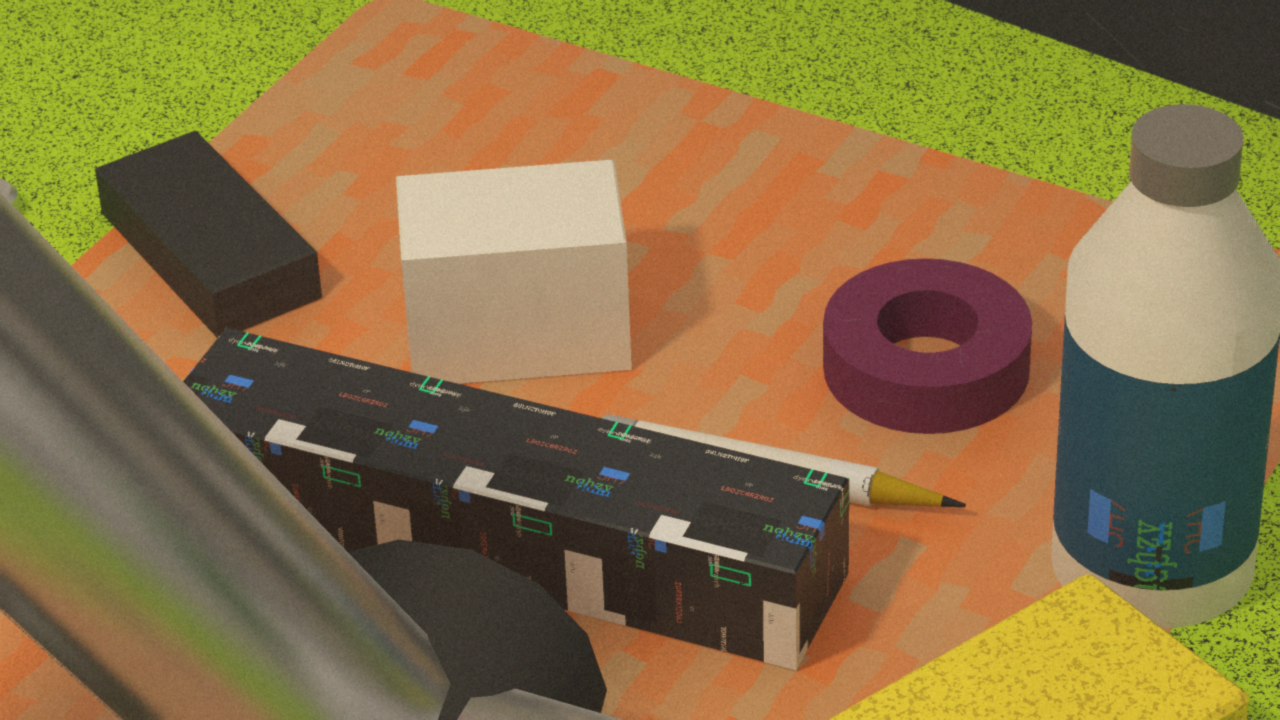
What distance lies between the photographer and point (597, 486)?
1.018 m

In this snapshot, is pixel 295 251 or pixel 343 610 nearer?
pixel 343 610

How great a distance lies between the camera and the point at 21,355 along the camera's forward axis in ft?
2.529

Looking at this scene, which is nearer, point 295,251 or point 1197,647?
point 1197,647

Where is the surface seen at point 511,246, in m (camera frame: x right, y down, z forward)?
(-0.040, -0.035, 1.088)

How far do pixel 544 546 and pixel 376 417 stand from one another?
68 mm

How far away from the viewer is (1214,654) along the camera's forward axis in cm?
101.1

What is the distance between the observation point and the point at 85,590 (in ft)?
2.641

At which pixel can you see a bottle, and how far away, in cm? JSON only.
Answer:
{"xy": [1168, 378], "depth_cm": 96.2}

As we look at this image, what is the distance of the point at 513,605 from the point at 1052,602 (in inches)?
6.45

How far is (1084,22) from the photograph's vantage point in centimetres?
134.4

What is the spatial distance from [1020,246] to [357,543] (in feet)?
0.848

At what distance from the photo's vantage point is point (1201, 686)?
3.131ft

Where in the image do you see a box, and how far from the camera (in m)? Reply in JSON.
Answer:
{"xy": [515, 272], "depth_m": 1.092}

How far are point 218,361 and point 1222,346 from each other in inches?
12.18

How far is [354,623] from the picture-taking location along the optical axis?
0.855 metres

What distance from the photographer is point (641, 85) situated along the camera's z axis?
4.095ft

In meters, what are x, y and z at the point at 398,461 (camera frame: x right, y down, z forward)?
(-0.071, 0.030, 1.029)
